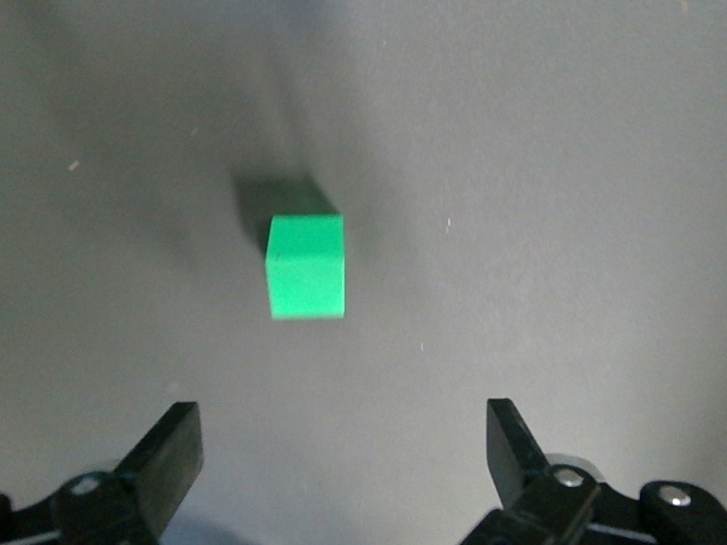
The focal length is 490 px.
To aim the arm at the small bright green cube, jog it 2.2 centimetres left and 5.9 centimetres up.
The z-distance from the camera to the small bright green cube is 22.8 centimetres.
